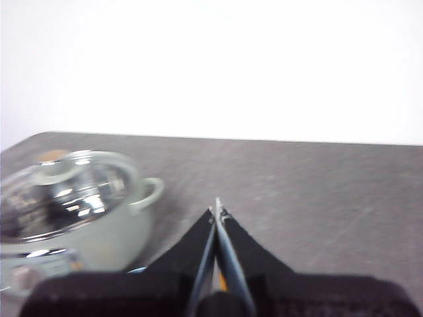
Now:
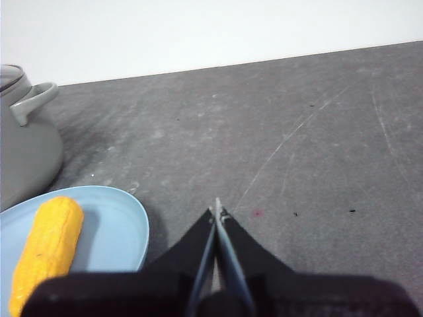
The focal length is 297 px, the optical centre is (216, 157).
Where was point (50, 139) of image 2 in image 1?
[146, 220]
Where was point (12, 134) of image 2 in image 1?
[127, 224]
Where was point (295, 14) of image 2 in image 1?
[354, 112]
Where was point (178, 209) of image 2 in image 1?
hidden
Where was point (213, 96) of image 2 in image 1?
[270, 179]
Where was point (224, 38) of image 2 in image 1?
[286, 121]
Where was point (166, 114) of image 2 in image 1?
[228, 192]
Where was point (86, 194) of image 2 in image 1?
hidden
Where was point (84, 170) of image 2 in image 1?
[163, 240]
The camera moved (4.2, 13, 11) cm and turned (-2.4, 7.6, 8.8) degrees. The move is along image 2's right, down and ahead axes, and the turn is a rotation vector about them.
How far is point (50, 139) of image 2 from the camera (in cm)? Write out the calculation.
In image 1: (146, 220)
Lens distortion: small
With the camera's turn undone = (146, 220) rotated by (2.4, -7.6, -8.8) degrees = (114, 223)
Shift in y = 223 - 139 = 84 px
Pixels from centre = 223 - 157 = 66 px
Depth = (focal length × move down - pixels from centre × move ahead) / shift = (297 × 13 - 66 × 11) / 84 = (3861 - 726) / 84 = 3135 / 84 = 37.3 cm
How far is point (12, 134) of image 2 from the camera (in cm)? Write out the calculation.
In image 1: (127, 224)
Lens distortion: small
With the camera's turn undone = (127, 224) rotated by (2.4, -7.6, -8.8) degrees = (94, 230)
Shift in y = 230 - 134 = 96 px
Pixels from centre = 230 - 157 = 73 px
Depth = (focal length × move down - pixels from centre × move ahead) / shift = (297 × 13 - 73 × 11) / 96 = (3861 - 803) / 96 = 3058 / 96 = 31.9 cm
